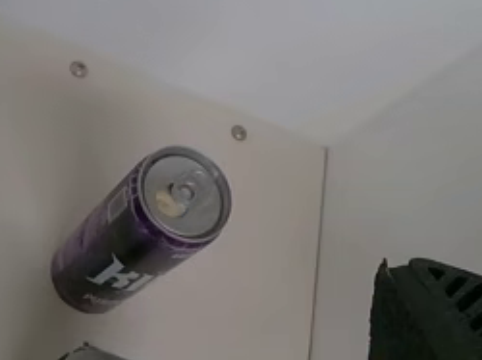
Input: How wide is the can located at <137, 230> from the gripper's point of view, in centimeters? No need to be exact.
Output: 5 centimeters
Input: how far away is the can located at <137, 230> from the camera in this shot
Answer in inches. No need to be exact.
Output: 15 inches
